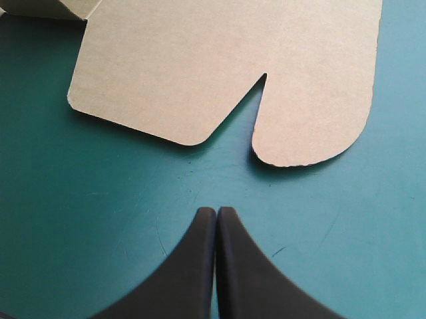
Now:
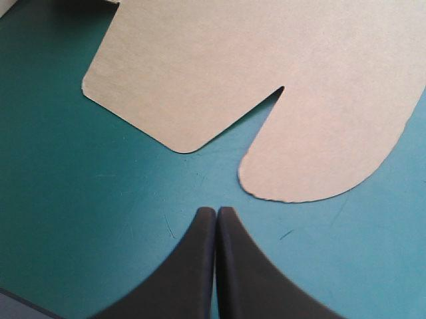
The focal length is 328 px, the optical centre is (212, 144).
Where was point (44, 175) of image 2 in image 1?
[39, 192]
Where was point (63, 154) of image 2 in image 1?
[58, 172]
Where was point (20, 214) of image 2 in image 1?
[13, 232]
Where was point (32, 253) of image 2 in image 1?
[25, 271]
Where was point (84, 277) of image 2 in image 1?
[76, 295]
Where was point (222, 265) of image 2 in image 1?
on the gripper
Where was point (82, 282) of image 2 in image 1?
[74, 300]
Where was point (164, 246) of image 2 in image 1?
[157, 263]
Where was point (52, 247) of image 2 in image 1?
[45, 265]
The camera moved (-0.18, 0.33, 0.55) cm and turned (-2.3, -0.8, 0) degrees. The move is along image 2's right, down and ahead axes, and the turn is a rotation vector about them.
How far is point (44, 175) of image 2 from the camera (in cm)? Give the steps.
Match in image 1: (39, 192)
Lens distortion: small
Without the rotation = (39, 192) rotated by (2.3, 0.8, 0) degrees = (46, 178)
Parallax in y = 178 - 175 = 3 px, too small to triangulate
Depth ≈ 24.6 cm
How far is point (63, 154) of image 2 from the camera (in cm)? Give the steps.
Match in image 1: (58, 172)
Lens distortion: small
Without the rotation = (58, 172) rotated by (2.3, 0.8, 0) degrees = (64, 159)
Parallax in y = 159 - 154 = 5 px, too small to triangulate
Depth ≈ 25.4 cm
